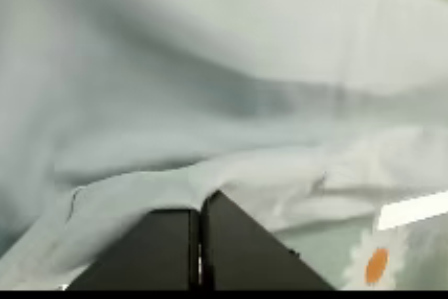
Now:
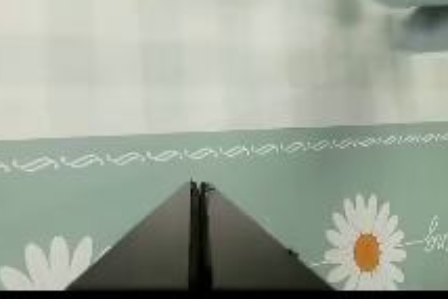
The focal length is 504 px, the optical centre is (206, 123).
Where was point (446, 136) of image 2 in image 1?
out of view
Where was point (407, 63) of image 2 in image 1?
out of view
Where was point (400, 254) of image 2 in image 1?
[401, 264]
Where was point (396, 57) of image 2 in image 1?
out of view
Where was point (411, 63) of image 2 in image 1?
out of view
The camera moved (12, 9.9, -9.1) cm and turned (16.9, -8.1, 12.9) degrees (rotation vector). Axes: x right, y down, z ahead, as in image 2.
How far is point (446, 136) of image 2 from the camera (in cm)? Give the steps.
In image 1: out of view, so can't triangulate
Depth: about 60.5 cm
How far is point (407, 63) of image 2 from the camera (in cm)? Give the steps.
In image 1: out of view, so can't triangulate
Depth: about 58.6 cm
